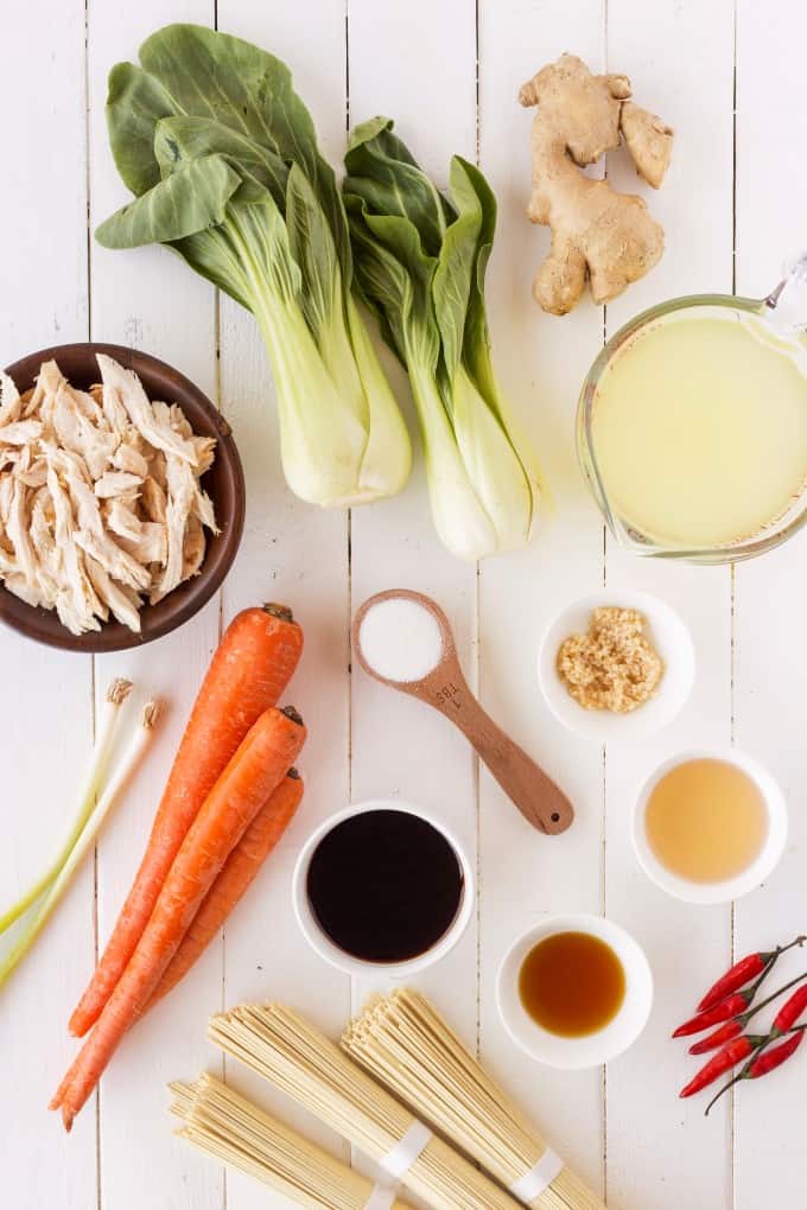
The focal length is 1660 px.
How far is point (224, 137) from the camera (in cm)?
66.2
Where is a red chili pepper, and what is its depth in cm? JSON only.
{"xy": [724, 1063], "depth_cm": 71.2}
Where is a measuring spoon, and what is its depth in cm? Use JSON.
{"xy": [474, 721], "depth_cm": 70.5}
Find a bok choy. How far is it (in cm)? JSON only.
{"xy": [259, 242], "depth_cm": 66.9}
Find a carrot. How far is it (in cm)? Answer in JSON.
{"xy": [199, 769], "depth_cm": 69.8}
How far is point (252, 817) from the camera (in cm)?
69.5
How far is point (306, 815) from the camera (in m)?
0.721
